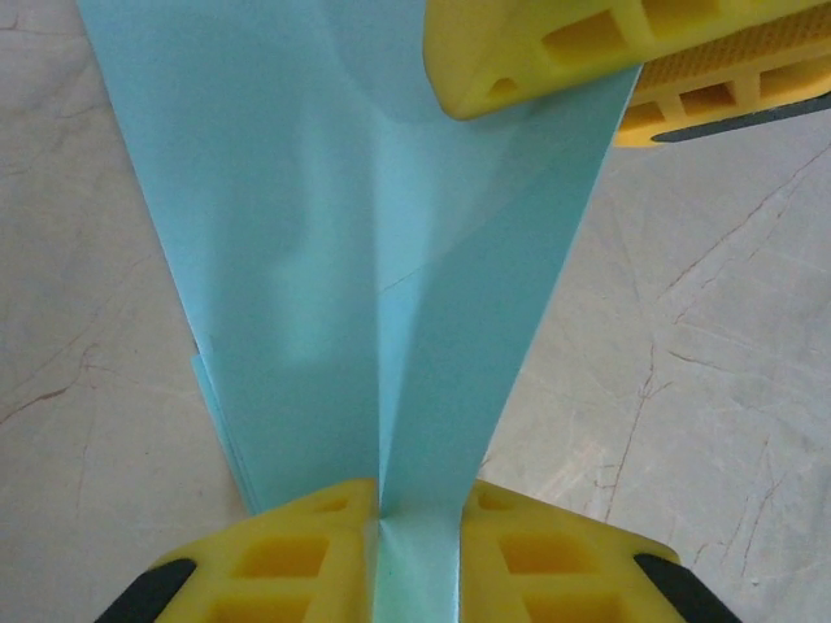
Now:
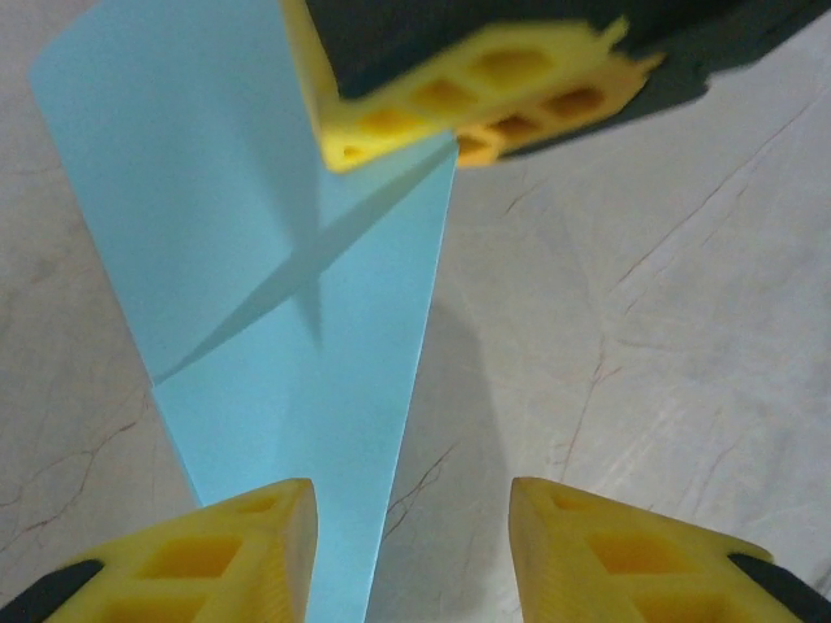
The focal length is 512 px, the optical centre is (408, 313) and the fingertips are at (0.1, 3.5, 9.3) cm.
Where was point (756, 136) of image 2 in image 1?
[792, 162]
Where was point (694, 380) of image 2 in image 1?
[741, 405]
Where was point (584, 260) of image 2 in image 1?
[635, 258]
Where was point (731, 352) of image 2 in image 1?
[776, 378]
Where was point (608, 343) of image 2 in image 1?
[658, 353]
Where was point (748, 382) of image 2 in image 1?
[792, 412]
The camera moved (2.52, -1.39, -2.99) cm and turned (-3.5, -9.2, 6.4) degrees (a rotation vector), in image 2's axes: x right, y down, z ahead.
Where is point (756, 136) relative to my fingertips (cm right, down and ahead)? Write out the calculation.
Same point in image 1: (792, 162)
Lens distortion: small
Corrected for the turn = (792, 162) rotated by (3.5, 9.2, -6.4) degrees = (926, 46)
Shift in x = 926 - 756 = 170 px
Pixels from centre = 926 - 408 = 518 px
Depth = (focal length · move right - pixels from centre · move ahead) / shift = (512 · 2.52 - 518 · (-2.99)) / 170 = (1290.24 - (-1548.82)) / 170 = 2839.06 / 170 = 16.7 cm
Right of the camera ≈ 11.5 cm
Down from the camera ≈ -5.8 cm
From the fingertips = (right, down, depth) - fingertips = (11.5, -5.8, 16.7) - (0.1, 3.5, 9.3) = (11.4, -9.3, 7.4) cm
Would the fingertips close on that exact spot? no
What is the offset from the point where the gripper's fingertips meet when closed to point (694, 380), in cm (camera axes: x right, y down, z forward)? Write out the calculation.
Same point in image 1: (741, 405)
Lens distortion: small
Corrected for the turn = (741, 405) rotated by (3.5, 9.2, -6.4) degrees = (877, 336)
Shift in x = 877 - 694 = 183 px
Pixels from centre = 877 - 408 = 469 px
Depth = (focal length · move right - pixels from centre · move ahead) / shift = (512 · 2.52 - 469 · (-2.99)) / 183 = (1290.24 - (-1402.31)) / 183 = 2692.55 / 183 = 14.7 cm
Right of the camera = (x - centre x) · depth / focal length = (694 - 408) · 14.7 / 512 = 8.2 cm
Down from the camera = (y - centre y) · depth / focal length = (380 - 313) · 14.7 / 512 = 1.9 cm
From the fingertips = (right, down, depth) - fingertips = (8.2, 1.9, 14.7) - (0.1, 3.5, 9.3) = (8.1, -1.6, 5.4) cm
Would the fingertips close on that exact spot? no
